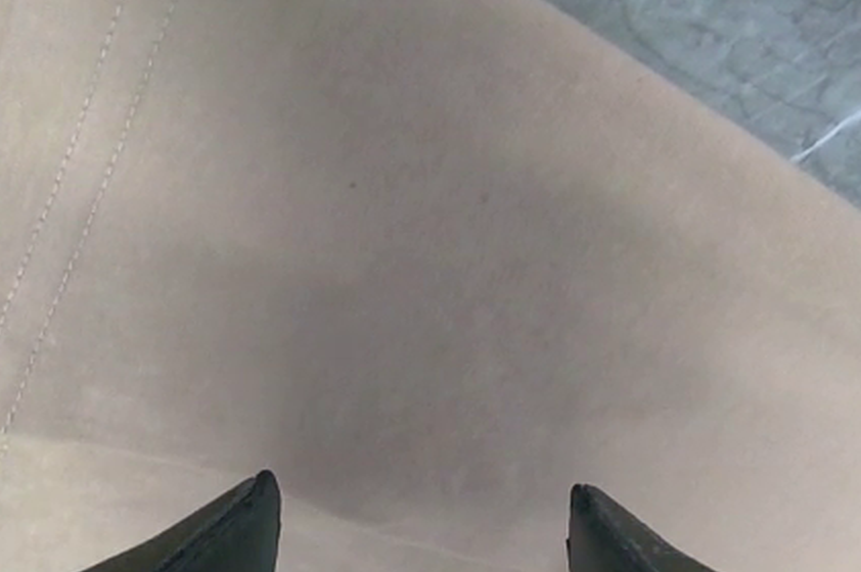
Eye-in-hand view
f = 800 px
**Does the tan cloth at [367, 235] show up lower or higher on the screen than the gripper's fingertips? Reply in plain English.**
In the image, the tan cloth at [367, 235] appears higher than the gripper's fingertips.

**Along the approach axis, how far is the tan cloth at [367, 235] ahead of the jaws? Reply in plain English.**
About 0.043 meters, forward only.

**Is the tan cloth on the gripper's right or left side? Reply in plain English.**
Left, as far as I can tell.

